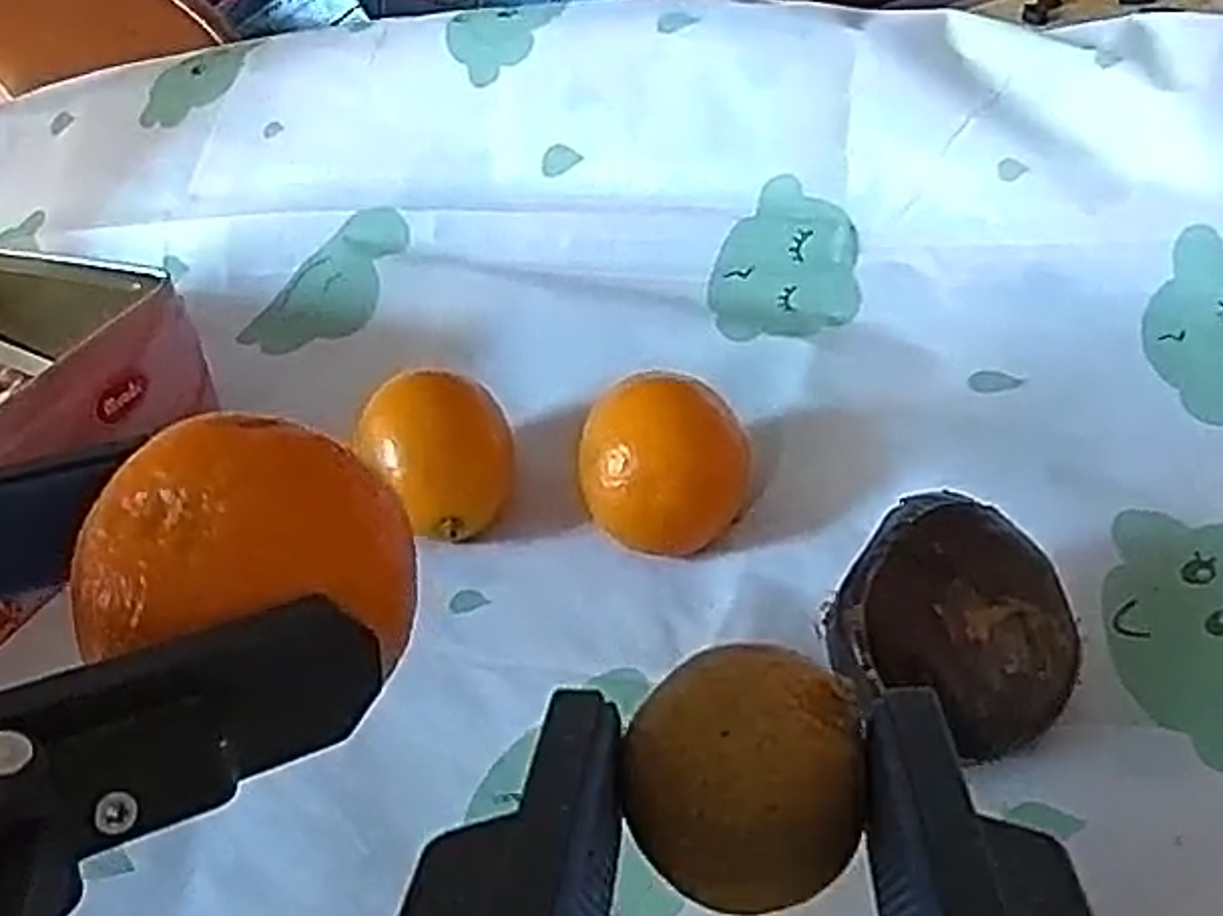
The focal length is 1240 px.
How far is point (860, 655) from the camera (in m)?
0.19
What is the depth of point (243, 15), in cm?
143.3
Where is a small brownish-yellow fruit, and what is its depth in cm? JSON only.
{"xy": [744, 744], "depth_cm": 11.1}
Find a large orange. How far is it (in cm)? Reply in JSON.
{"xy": [231, 517], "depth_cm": 14.0}
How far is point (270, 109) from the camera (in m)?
0.42
